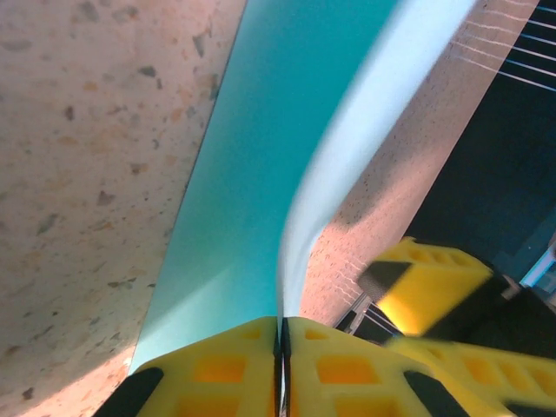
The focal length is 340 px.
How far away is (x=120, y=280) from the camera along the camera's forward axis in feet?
0.23

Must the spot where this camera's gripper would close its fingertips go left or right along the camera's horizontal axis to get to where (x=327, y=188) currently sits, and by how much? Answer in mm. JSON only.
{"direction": "right", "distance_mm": 20}

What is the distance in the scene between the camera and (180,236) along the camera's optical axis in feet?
0.26

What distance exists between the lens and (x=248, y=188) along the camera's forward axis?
0.298 feet

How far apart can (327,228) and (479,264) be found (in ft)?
0.26

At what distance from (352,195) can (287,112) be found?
0.10m

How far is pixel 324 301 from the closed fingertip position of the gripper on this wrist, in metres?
0.20

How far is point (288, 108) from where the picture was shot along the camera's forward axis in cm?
8.6

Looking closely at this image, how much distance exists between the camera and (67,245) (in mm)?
55

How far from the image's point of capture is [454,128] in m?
0.39

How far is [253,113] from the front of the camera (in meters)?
0.08

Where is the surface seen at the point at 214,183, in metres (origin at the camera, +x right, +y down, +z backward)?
(-0.015, -0.006, -0.078)

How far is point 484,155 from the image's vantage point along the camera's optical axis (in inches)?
22.05

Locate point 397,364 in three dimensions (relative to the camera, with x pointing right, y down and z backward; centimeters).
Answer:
(2.3, 3.0, -6.4)

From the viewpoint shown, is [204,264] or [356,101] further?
[356,101]

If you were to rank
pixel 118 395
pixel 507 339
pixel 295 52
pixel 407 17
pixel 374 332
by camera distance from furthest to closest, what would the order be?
pixel 374 332
pixel 507 339
pixel 407 17
pixel 295 52
pixel 118 395

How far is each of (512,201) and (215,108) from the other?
2.083 feet

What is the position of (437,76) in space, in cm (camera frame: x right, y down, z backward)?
(9.4, -7.8, -19.7)

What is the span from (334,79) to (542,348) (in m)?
0.15

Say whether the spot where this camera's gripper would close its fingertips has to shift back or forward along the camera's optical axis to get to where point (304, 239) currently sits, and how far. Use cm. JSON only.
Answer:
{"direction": "forward", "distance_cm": 6.1}

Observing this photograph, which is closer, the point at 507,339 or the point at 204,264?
the point at 204,264

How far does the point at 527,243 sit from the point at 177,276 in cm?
65.2

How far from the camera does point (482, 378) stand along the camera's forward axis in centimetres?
11.1

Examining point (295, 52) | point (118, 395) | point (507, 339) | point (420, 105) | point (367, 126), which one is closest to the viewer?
point (118, 395)

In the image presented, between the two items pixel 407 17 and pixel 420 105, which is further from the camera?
pixel 420 105

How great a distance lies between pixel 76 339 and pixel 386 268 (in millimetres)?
131

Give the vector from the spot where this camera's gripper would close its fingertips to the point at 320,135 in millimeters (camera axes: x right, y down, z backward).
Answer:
(13, -58, -17)
